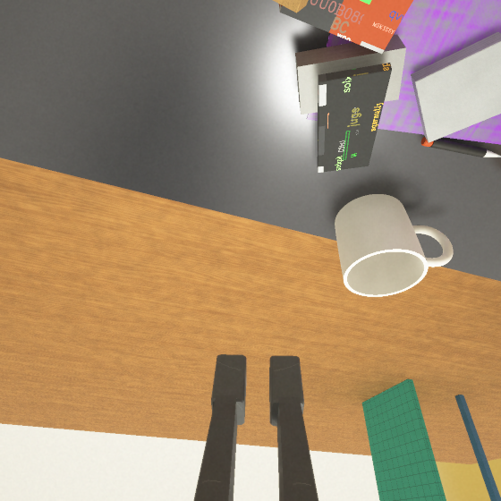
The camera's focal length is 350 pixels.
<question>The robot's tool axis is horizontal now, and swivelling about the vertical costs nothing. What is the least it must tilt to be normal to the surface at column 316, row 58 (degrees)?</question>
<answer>0</answer>
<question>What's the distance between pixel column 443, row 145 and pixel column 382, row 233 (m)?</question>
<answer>0.101</answer>
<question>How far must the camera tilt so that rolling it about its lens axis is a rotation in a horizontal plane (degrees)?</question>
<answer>50</answer>
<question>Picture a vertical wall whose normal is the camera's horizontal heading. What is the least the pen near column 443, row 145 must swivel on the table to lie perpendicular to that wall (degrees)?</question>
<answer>79</answer>
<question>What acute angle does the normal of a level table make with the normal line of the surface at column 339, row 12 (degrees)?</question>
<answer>0</answer>
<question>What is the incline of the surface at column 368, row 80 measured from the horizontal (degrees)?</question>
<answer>19</answer>
